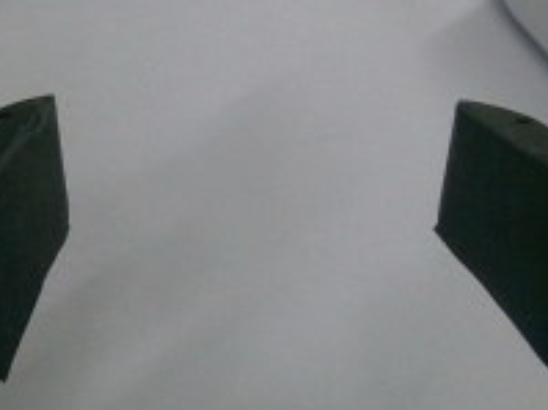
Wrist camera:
From the point at column 422, row 26, how far is the point at column 194, row 133?
a) 4 centimeters
b) 1 centimeter
c) 9 centimeters
d) 2 centimeters
Answer:
c) 9 centimeters
closer to camera: the point at column 194, row 133 or the point at column 428, row 42?
a) the point at column 428, row 42
b) the point at column 194, row 133
Answer:
b) the point at column 194, row 133
What's the z-distance of the point at column 422, row 26 from the camera?
a) 21 centimeters
b) 14 centimeters
Answer:
a) 21 centimeters
Estimate the distance from the camera to the point at column 17, row 218.
a) 13 centimeters
b) 8 centimeters
Answer:
b) 8 centimeters
I'd like to know the distance between the point at column 510, row 205 and the point at column 428, row 42.
a) 9 centimeters
b) 13 centimeters
Answer:
b) 13 centimeters
what is distance between the point at column 282, row 78 and the point at column 334, row 50
Measure in centimetres. No need to be exact.
Answer:
2 centimeters
